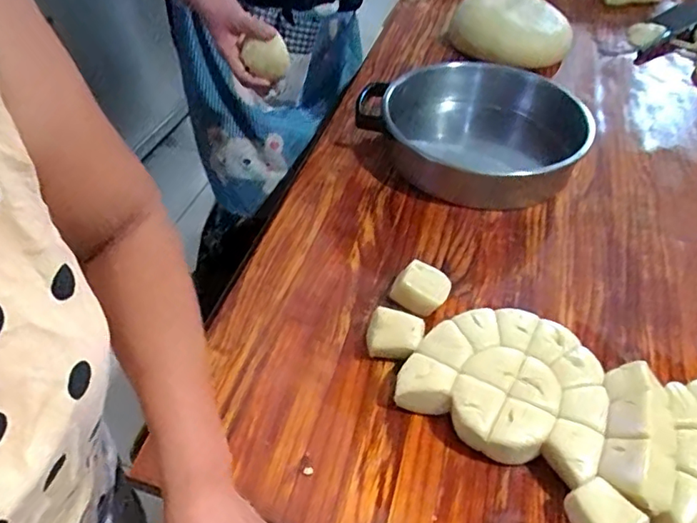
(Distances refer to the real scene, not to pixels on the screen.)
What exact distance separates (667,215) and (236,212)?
0.768 m

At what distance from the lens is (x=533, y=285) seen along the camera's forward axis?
74.8 cm

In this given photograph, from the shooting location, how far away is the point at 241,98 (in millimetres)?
971

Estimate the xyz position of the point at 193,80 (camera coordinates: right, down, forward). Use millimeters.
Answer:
(-273, -318, 979)

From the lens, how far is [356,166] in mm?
905

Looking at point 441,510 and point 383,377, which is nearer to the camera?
point 441,510

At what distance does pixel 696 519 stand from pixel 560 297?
0.301 metres

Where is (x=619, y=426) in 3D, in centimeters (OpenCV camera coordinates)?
(26.1, 15.9, 53.6)

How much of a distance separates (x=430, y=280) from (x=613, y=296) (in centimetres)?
25.0

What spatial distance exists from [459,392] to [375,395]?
96 mm

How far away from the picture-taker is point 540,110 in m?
1.005

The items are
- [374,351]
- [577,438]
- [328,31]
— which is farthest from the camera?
[328,31]

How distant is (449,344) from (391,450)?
12.9cm

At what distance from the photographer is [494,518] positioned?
0.521 metres

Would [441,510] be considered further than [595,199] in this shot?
No

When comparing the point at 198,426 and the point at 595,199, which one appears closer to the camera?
the point at 198,426

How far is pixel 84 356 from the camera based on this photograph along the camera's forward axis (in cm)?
29.4

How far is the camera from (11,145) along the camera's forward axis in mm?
239

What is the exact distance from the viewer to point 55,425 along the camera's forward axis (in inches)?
10.83

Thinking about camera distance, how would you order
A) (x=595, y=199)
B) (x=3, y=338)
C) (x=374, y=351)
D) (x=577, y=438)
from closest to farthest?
(x=3, y=338) < (x=577, y=438) < (x=374, y=351) < (x=595, y=199)

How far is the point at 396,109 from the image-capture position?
40.38 inches

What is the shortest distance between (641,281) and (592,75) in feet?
1.900

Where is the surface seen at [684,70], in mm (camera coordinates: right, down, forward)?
(719, -409, 1191)
